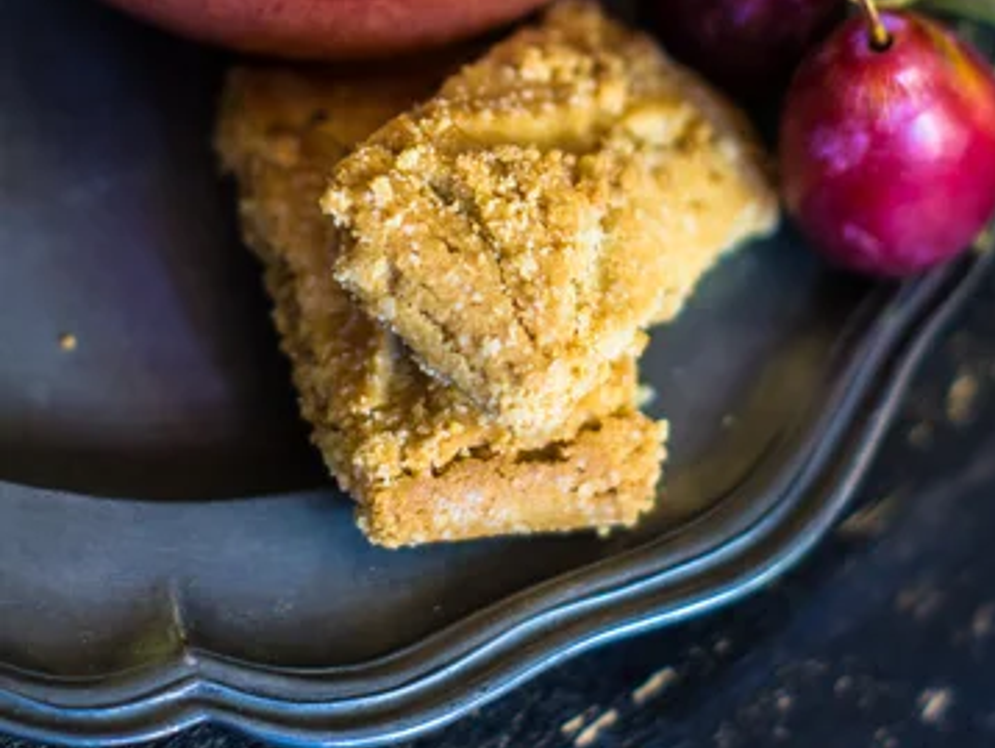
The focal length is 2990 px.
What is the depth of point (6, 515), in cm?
32.2
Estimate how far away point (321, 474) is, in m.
0.34
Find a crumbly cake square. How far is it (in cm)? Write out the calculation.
Location: (373, 374)
Edge pixels: (229, 84), (540, 529)
Size in the image = √((540 - 229)² + (529 - 84)²) = 543 px
Physical size ≈ 6.0 cm
Depth = focal length · physical size / size in the image = 2990 · 6.0 / 543 = 33.0 cm
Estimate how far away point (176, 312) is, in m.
0.35
